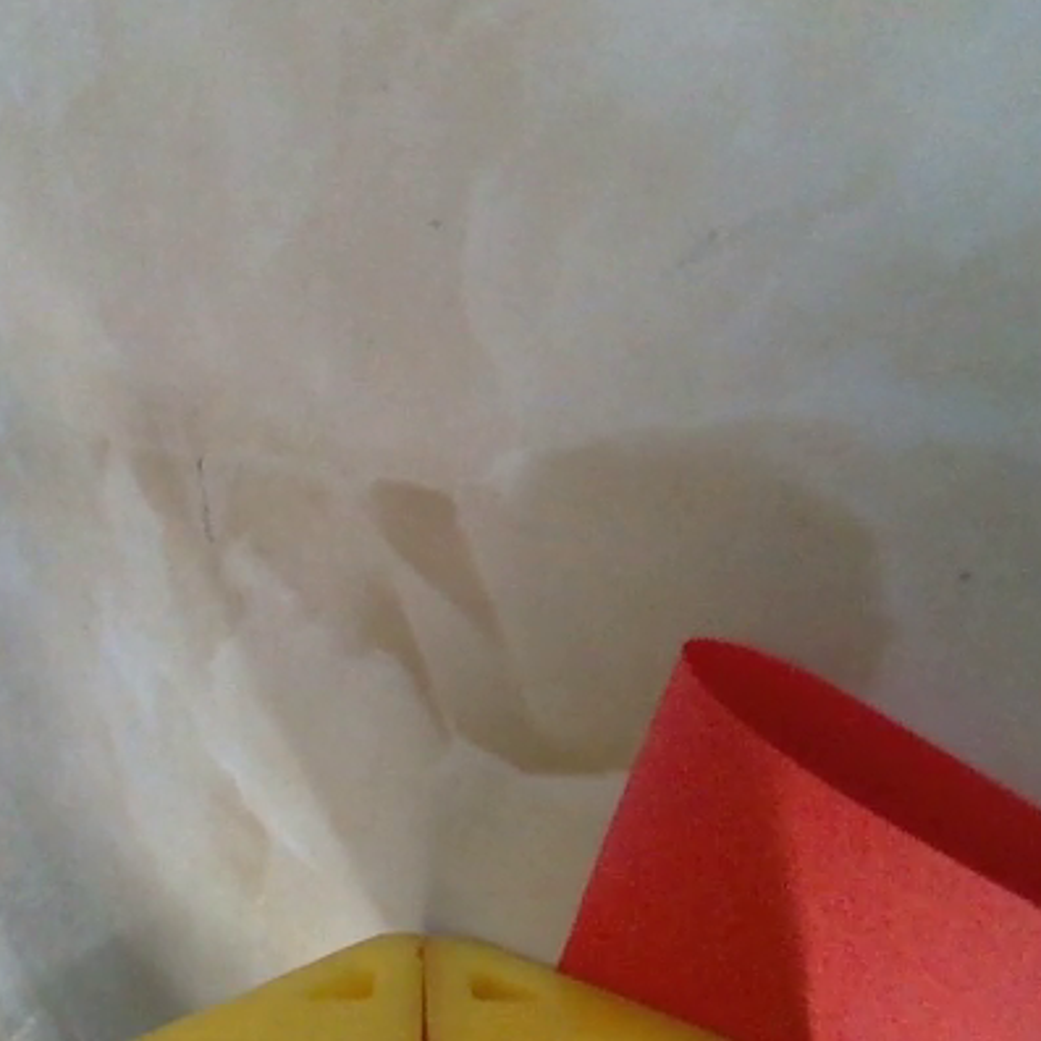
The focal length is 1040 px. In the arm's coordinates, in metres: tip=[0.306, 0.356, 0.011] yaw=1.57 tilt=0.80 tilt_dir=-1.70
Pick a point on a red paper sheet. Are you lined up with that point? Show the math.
Red paper sheet: pixel (1029, 1018)
Spot straight below the gripper: (434, 977)
Offset right in the image ≈ 0.046 m
Offset up in the image ≈ 0.026 m, ignoring height (the point only appears below the landing spot because of the viewpoint)
Image right, in the arm's axes = (cos(yaw), sin(yaw)) = (cos(1.57), sin(1.57)) = (0.001, 1.000)
Image up, in the arm's axes = (-sin(yaw), cos(yaw)) = (-1.000, 0.001)
Move = offset right × image right + offset up × image up = 0.046 × (0.001, 1.000) + 0.026 × (-1.000, 0.001) = (-0.026, 0.046) m
Target = tip + move = (0.306, 0.356) + (-0.026, 0.046) = (0.280, 0.402) m
Distance to move = √((-0.026)² + 0.046²) = 0.053 m
Lined up (within 0.02 m)? 0.053 ≥ 0.02, so no
